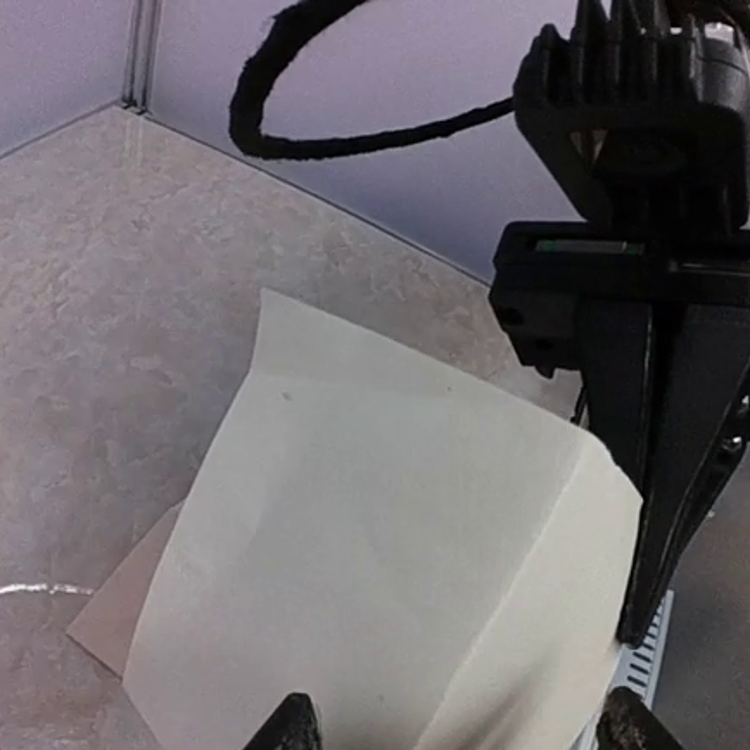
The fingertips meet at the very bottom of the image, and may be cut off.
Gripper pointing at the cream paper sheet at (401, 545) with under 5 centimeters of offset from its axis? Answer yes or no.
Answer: yes
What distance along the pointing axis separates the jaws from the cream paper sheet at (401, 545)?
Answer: 1.9 centimeters
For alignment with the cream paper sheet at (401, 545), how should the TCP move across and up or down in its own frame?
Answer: 0.9 centimeters to the left and 2.3 centimeters up
